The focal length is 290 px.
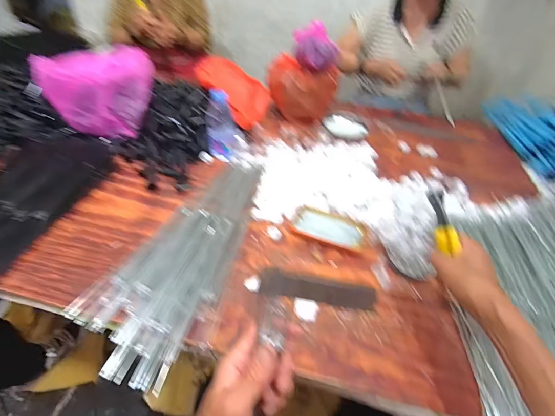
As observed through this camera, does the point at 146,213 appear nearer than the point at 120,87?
Yes

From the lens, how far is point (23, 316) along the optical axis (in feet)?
3.271

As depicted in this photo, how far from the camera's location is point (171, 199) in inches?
24.82

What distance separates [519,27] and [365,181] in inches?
47.80

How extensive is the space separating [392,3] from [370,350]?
1222mm

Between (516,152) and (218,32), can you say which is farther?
(218,32)

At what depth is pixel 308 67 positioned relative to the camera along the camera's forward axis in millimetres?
835

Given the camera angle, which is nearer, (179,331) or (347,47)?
(179,331)

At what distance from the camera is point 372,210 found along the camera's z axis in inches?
24.10

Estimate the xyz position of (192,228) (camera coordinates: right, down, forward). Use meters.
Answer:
(-0.156, 0.037, 0.541)

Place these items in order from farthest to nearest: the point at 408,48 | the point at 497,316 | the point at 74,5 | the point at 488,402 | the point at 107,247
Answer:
the point at 74,5, the point at 408,48, the point at 107,247, the point at 488,402, the point at 497,316

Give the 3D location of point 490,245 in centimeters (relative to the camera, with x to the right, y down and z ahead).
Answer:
(39.4, 6.9, 54.2)

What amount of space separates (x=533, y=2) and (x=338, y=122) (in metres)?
1.003

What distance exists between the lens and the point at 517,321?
0.324 meters

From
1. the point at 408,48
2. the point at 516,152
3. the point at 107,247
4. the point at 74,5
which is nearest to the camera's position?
the point at 107,247

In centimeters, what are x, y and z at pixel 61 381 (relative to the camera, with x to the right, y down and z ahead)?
(-72.0, 57.8, 97.7)

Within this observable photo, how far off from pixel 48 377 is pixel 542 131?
1.737 meters

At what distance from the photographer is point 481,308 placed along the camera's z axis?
0.347m

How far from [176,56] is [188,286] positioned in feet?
4.030

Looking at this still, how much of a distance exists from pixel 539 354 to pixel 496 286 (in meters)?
0.077

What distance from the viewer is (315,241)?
57.4 cm

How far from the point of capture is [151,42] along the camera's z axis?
4.089 ft

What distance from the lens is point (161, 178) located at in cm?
66.6
